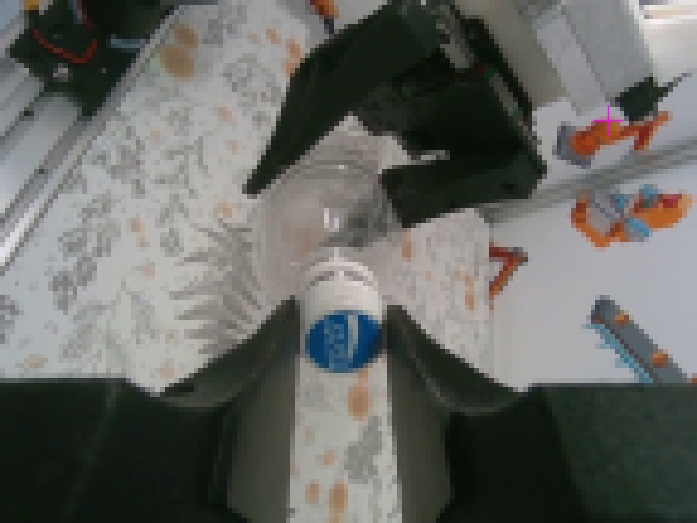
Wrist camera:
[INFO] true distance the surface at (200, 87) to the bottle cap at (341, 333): 42.4cm
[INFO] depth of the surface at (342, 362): 14.0cm
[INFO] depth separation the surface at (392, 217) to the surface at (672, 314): 47.8cm
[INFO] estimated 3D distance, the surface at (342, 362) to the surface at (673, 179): 88.7cm
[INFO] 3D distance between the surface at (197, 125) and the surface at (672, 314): 74.5cm
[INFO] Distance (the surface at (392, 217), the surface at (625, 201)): 80.8cm
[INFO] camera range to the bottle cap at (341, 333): 13.6cm
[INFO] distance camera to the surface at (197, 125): 45.1cm
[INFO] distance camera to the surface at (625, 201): 81.6cm
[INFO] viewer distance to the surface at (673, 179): 77.5cm
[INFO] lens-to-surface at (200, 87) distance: 46.6cm
